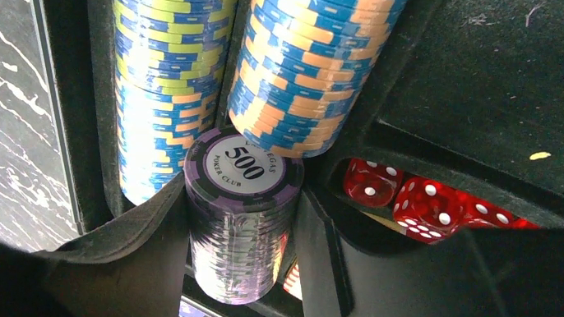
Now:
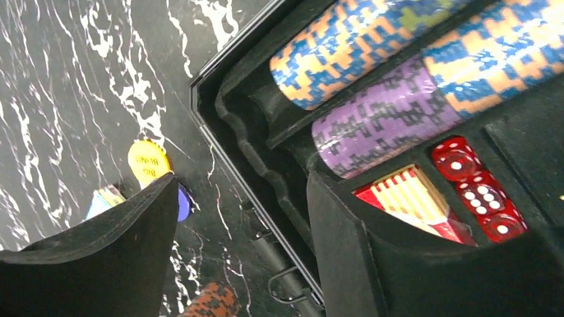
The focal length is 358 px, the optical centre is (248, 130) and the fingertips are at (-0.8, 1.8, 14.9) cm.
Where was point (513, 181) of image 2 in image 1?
[451, 172]
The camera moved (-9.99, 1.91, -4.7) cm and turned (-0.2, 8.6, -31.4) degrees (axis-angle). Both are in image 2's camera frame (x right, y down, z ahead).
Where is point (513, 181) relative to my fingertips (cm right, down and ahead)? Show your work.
Same point in image 1: (451, 172)
Lens distortion: small
Corrected for the turn = (451, 172) rotated by (0.2, -8.6, 31.4) degrees = (341, 248)
Shift in x = 341 - 513 = -172 px
Pixels from centre = 341 - 248 = 93 px
Depth = (focal length · move right - pixels from centre · move ahead) / shift = (358 · (-9.99) - 93 · (-4.7)) / (-172) = (-3576.42 - (-437.1)) / (-172) = -3139.32 / (-172) = 18.3 cm
Right of the camera ≈ 13.8 cm
Down from the camera ≈ 2.6 cm
From the fingertips = (right, down, depth) - fingertips = (13.8, 2.6, 18.3) - (-0.8, 1.8, 14.9) = (14.6, 0.8, 3.4) cm
Between the fingers? no
